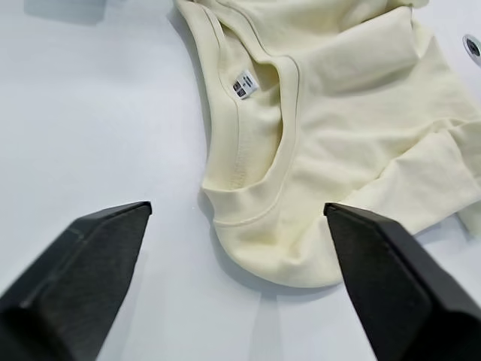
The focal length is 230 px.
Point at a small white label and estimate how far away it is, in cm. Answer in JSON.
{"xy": [244, 86], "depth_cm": 15.9}
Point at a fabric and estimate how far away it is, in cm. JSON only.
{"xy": [359, 118], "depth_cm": 19.1}
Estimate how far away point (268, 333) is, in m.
0.12
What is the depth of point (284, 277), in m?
0.12
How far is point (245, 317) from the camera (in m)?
0.12
